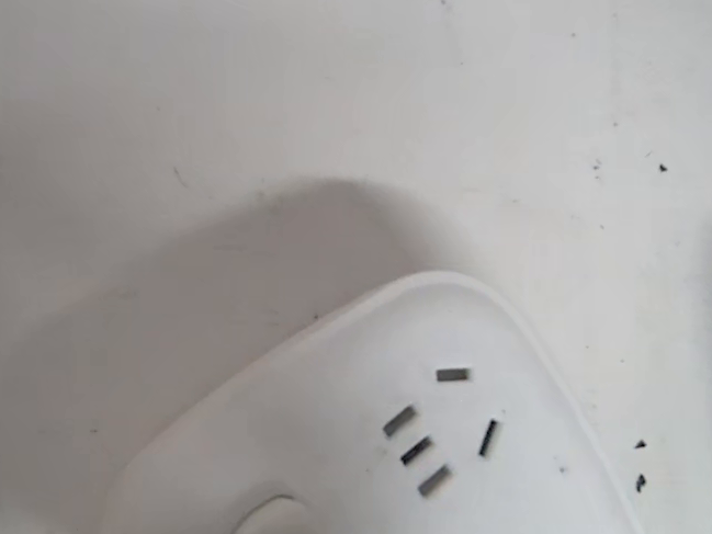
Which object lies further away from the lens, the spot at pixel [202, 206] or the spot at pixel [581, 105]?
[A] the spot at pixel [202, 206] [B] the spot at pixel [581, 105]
B

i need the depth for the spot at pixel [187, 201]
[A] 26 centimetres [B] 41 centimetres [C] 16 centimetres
C

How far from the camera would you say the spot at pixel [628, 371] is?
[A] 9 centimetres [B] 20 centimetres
B

